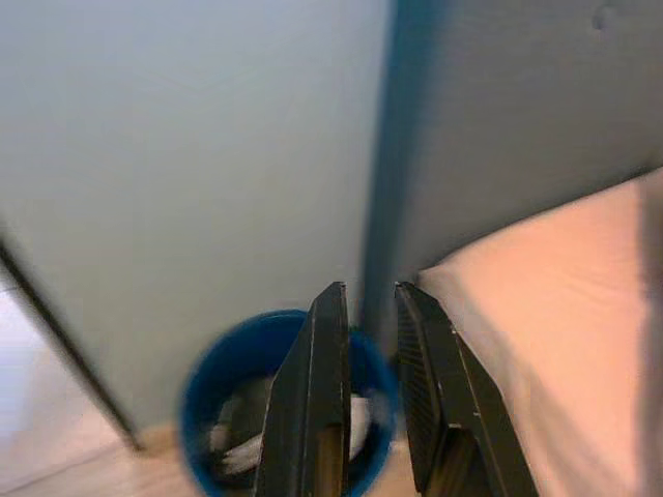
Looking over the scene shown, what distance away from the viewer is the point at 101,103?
0.361 meters

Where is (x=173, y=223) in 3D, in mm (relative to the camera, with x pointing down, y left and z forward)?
(-24, 182, 485)

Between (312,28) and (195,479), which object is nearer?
(312,28)

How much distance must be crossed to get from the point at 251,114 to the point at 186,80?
0.073 metres

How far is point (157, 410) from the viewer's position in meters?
0.777

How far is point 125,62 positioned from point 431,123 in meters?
0.284

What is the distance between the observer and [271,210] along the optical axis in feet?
1.760

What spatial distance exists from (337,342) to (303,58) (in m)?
0.391

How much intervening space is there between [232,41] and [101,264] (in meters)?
0.290

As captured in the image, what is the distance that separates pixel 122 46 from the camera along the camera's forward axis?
13.28 inches

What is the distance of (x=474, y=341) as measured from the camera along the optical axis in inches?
19.29

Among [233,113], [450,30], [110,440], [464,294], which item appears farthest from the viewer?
[110,440]

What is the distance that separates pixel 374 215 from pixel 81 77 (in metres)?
0.357

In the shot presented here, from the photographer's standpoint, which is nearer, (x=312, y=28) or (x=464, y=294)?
(x=312, y=28)

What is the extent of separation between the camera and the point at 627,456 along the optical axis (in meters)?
0.368

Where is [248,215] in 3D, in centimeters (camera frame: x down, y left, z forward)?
(-3.5, 10.4, 52.5)

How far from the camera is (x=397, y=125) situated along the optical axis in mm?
451

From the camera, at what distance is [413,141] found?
0.440m

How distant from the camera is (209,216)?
0.501m

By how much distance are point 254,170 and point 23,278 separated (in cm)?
27.4

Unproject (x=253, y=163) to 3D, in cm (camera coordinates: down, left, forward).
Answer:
(-9.1, 8.8, 47.5)

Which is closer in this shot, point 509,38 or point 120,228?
point 509,38

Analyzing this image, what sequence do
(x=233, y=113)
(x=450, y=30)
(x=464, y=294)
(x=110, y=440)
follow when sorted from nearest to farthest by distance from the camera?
(x=450, y=30) < (x=233, y=113) < (x=464, y=294) < (x=110, y=440)
